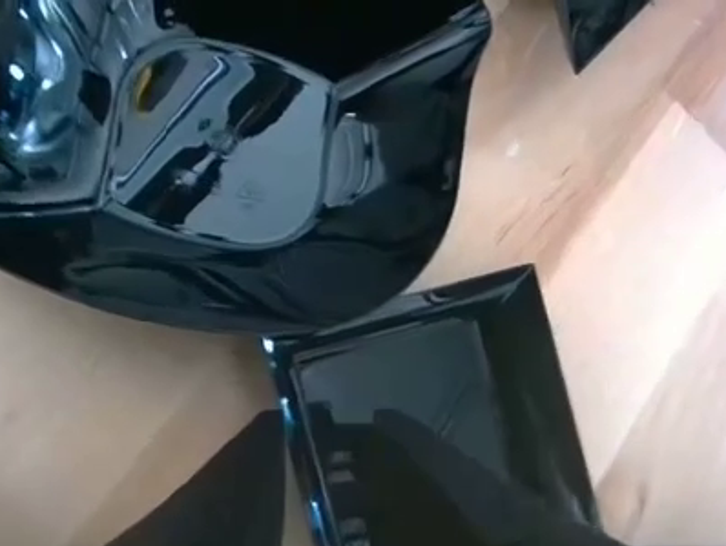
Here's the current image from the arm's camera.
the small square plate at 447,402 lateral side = Right
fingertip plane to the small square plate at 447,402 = 8 mm
